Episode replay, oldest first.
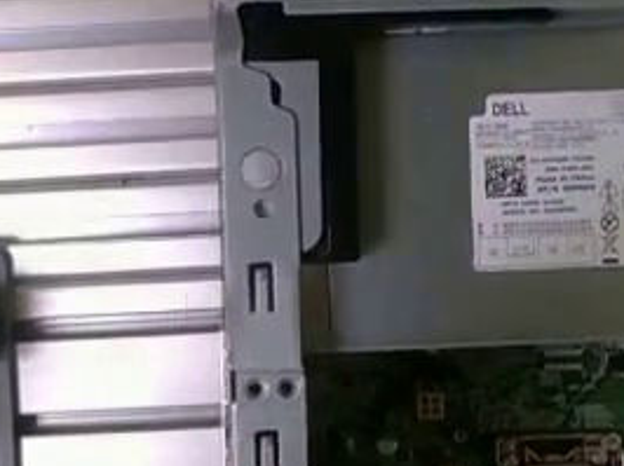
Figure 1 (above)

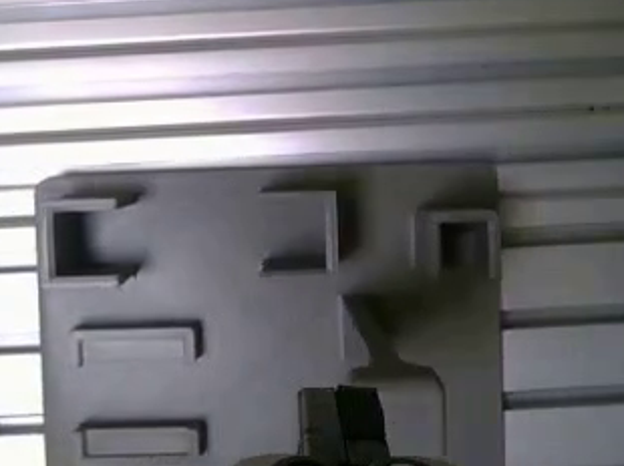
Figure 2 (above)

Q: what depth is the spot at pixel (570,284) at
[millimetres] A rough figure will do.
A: 387 mm
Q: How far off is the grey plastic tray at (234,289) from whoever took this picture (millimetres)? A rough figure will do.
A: 375 mm
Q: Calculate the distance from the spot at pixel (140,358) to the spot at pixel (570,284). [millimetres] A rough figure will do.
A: 206 mm
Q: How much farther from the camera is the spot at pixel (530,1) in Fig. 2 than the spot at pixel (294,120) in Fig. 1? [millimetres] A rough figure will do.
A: 164 mm
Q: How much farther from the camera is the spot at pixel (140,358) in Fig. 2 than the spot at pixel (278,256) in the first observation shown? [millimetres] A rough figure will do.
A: 162 mm
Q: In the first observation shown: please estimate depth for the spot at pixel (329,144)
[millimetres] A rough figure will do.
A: 212 mm
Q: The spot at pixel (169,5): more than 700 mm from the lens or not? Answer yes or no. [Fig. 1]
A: No
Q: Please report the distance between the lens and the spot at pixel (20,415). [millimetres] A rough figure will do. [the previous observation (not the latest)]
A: 371 mm
